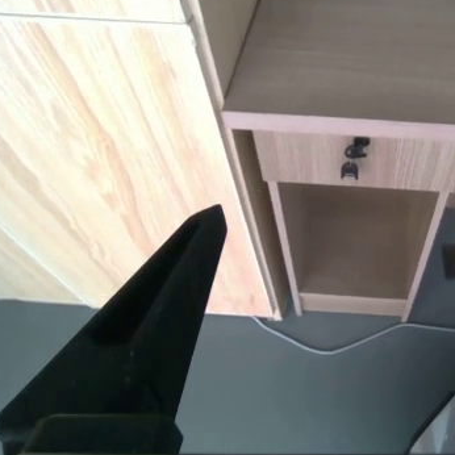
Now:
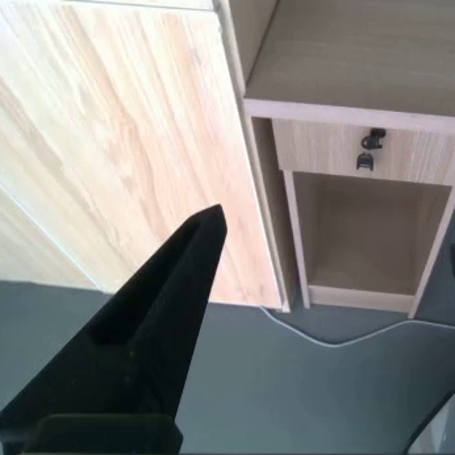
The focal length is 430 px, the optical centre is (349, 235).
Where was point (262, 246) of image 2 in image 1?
[249, 257]
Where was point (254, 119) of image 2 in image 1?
[234, 131]
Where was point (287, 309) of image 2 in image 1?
[278, 317]
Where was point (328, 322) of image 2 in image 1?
[320, 329]
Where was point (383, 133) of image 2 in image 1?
[367, 142]
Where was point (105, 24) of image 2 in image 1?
[75, 40]
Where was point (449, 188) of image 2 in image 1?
[436, 194]
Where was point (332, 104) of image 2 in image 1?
[313, 114]
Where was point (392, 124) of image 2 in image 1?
[376, 132]
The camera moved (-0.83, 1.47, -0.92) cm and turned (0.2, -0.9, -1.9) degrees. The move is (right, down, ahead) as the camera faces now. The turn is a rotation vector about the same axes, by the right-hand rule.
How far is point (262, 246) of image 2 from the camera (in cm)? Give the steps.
Match in image 1: (249, 257)
Lens distortion: small
Without the rotation = (249, 257) rotated by (-0.2, 0.9, 1.9) degrees = (255, 255)
Disparity in y = 255 - 246 = 9 px, too small to triangulate
Depth ≈ 69.6 cm
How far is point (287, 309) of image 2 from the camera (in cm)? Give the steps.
Match in image 1: (278, 317)
Lens distortion: small
Without the rotation = (278, 317) rotated by (-0.2, 0.9, 1.9) degrees = (282, 316)
Disparity in y = 316 - 309 = 7 px, too small to triangulate
Depth ≈ 92.3 cm
